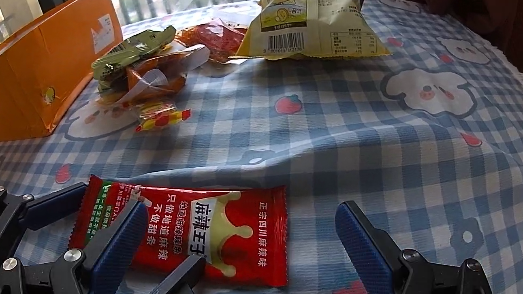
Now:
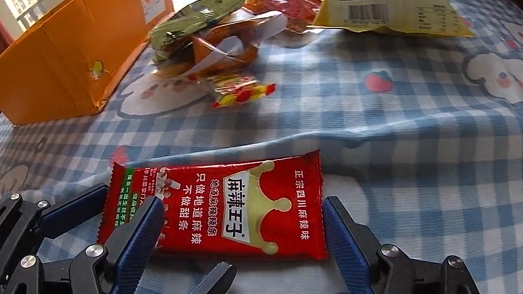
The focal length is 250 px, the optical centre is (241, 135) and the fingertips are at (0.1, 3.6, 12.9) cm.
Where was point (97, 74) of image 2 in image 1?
[48, 99]
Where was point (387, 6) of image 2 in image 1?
[303, 34]
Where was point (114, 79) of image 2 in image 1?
[63, 105]
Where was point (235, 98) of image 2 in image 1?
[155, 123]
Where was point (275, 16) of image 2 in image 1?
[198, 49]
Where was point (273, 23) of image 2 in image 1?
[197, 55]
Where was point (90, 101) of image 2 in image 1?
[42, 124]
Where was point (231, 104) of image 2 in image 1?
[152, 128]
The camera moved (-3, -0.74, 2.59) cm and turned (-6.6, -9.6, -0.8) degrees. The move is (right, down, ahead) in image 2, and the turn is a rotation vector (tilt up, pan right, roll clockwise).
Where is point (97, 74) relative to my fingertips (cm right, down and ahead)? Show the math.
Match in image 1: (48, 99)
Lens distortion: too large to triangulate
Depth ≈ 22.3 cm
Right of the camera ≈ -15.0 cm
Down from the camera ≈ -6.3 cm
From the fingertips = (right, down, depth) − fingertips = (-15.0, -6.3, 22.3) − (0.1, 3.6, 12.9) = (-15.1, -9.9, 9.4) cm
Is that point where the fingertips would close? no
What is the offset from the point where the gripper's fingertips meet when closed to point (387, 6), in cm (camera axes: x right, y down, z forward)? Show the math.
Match in image 1: (303, 34)
Lens distortion: too large to triangulate
Depth ≈ 16.4 cm
Right of the camera ≈ 12.3 cm
Down from the camera ≈ -10.9 cm
From the fingertips = (right, down, depth) − fingertips = (12.3, -10.9, 16.4) − (0.1, 3.6, 12.9) = (12.2, -14.5, 3.5) cm
Is that point where the fingertips would close? no
